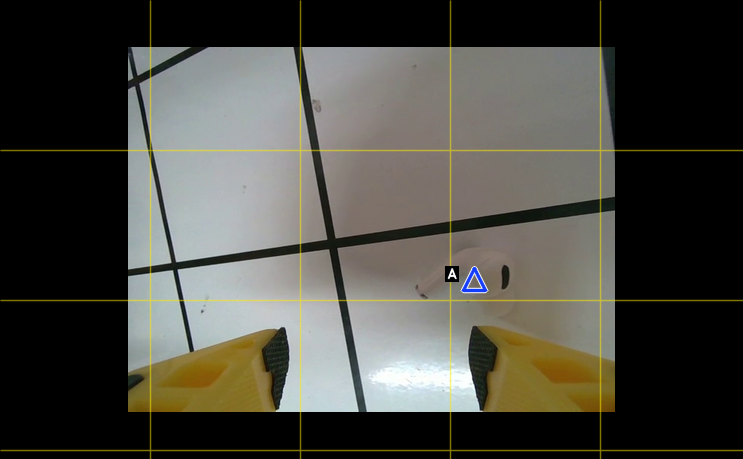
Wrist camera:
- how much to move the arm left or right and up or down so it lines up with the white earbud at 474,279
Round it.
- 3 centimetres to the right, then 1 centimetre up
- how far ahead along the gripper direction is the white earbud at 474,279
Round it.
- approximately 2 centimetres
